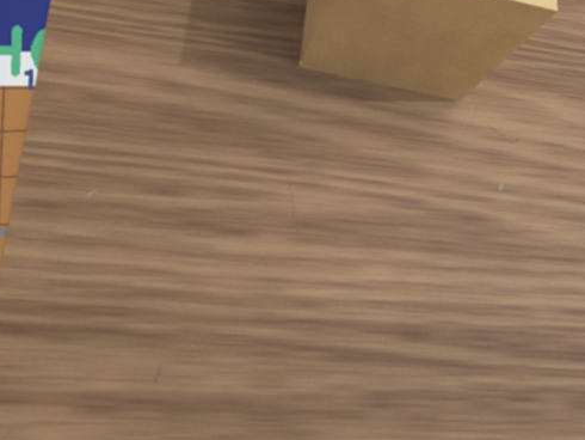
### how far away is the surface at column 125, row 166 from the camera in this shot
(Unit: meters) Number only.
0.135

### For this photo, is the surface at column 297, row 4 or the surface at column 25, row 408 closer to the camera?
surface at column 25, row 408

### What's the camera depth reading for the surface at column 5, row 244? (Unit: meters) Number only.
0.125

### Distance, the surface at column 5, row 244 to the surface at column 297, row 4? (Unit: meters) Number only.
0.099

### For the log: distance between the surface at column 125, row 166 and the surface at column 25, row 408? (Unit: meters) Number only.
0.056

### Work out how far the surface at column 395, row 315 is from the camera's viewpoint. (Unit: meters) Number only.
0.140

### In this picture, how far from the camera is the surface at column 29, row 224? (Unit: meters) Number only.
0.127

